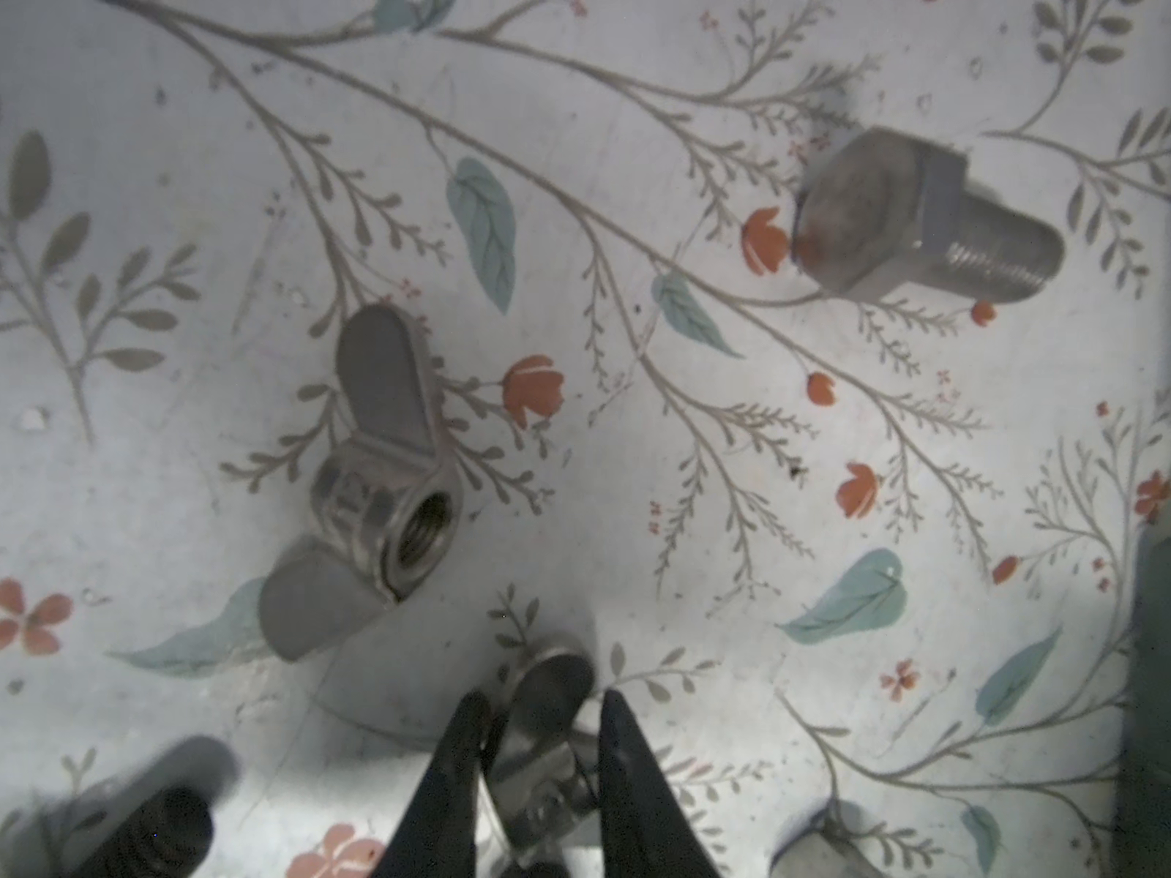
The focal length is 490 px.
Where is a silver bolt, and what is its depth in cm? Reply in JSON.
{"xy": [892, 224], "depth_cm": 7.8}
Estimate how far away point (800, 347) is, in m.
0.10
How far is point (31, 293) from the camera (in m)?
0.07
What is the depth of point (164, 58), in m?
0.07
